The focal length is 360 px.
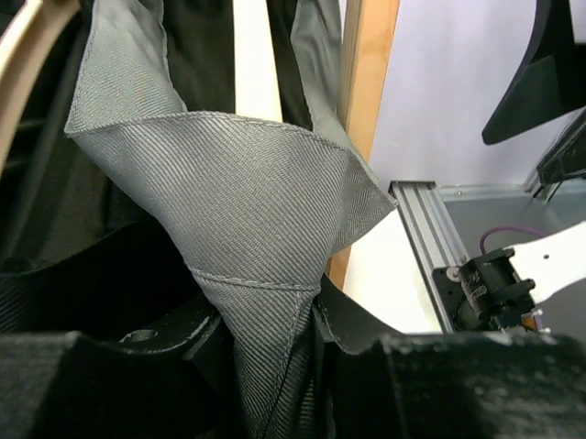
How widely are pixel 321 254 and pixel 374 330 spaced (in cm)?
3.0

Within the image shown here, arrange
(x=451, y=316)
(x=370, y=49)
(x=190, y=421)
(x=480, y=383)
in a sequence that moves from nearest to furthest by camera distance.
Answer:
1. (x=480, y=383)
2. (x=190, y=421)
3. (x=370, y=49)
4. (x=451, y=316)

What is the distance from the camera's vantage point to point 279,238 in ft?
0.315

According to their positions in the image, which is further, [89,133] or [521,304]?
[521,304]

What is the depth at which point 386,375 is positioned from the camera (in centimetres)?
3.4

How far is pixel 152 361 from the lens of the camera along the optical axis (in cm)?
4.6

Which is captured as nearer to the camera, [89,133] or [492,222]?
[89,133]

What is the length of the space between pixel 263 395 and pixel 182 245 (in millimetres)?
47

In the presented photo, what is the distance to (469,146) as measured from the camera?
0.690 meters

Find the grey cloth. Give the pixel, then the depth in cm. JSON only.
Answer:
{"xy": [247, 220], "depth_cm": 9.5}

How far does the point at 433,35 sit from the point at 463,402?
605 millimetres

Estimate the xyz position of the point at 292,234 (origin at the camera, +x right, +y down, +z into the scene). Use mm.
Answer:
(0, 4, 97)

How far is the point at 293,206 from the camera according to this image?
97 millimetres

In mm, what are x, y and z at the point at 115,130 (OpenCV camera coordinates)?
(-51, -25, 102)

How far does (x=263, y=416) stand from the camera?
97 millimetres

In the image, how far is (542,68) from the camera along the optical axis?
27.7cm

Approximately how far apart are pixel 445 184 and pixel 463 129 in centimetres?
14.3

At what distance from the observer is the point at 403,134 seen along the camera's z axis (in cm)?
66.8
